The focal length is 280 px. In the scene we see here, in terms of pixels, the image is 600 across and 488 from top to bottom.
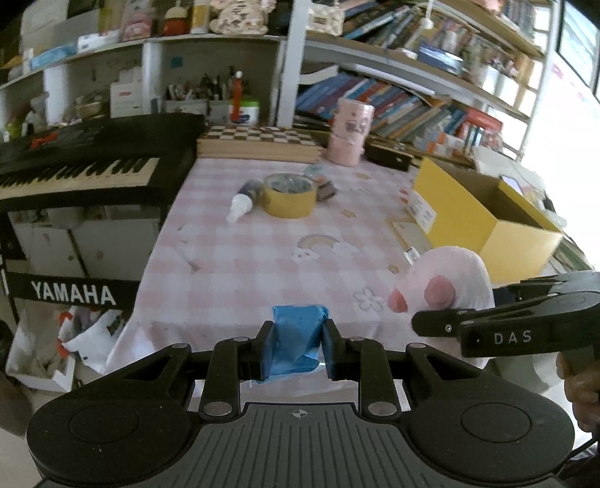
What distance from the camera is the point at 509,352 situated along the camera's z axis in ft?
0.352

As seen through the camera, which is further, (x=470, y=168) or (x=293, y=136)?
(x=470, y=168)

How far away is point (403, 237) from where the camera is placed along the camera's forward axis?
454mm

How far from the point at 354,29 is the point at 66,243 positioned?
1.284 m

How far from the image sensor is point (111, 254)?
0.960 meters

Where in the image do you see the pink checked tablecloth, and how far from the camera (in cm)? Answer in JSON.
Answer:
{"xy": [233, 259], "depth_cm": 34.9}

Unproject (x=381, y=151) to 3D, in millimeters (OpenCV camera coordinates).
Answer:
(218, -292, 706)

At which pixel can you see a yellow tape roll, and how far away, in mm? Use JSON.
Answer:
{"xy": [289, 195], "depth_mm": 420}

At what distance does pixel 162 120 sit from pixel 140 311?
59.9 centimetres

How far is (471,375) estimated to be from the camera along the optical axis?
0.227ft

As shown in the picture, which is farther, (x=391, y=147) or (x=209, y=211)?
(x=391, y=147)

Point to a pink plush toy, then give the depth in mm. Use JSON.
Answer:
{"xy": [450, 278], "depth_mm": 172}

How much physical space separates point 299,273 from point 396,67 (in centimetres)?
82.7

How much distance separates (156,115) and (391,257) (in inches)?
28.43

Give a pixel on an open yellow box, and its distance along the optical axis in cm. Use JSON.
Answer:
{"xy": [484, 214], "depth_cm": 32.6}

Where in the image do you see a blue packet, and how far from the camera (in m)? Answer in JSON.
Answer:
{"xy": [298, 330], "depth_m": 0.140}

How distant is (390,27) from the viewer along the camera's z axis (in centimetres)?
60.9

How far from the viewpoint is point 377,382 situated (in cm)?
7.1

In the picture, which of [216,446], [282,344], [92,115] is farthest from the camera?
[92,115]

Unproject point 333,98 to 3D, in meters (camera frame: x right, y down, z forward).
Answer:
(0.097, -0.488, 0.754)

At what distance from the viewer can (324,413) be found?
0.059 metres

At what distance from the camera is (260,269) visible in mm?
344
